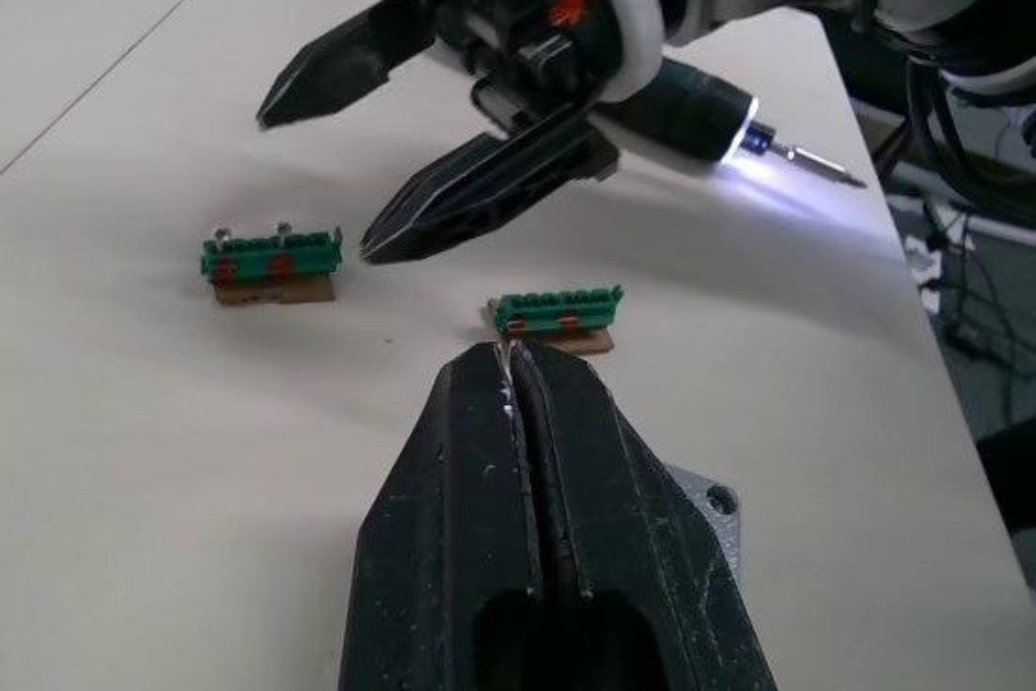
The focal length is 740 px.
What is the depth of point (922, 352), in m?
0.320
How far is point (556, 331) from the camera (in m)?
0.269
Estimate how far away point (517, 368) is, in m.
0.084
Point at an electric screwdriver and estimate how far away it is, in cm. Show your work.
Position in the image: (695, 128)
Edge pixels: (724, 158), (751, 94)
Size in pixels = sqrt((751 - 724)^2 + (158 - 94)^2) = 69 px
Real size ≈ 3.2 cm
Distance from the camera = focal length * real size / size in pixels = 740 * 3.2 / 69 = 34.3 cm
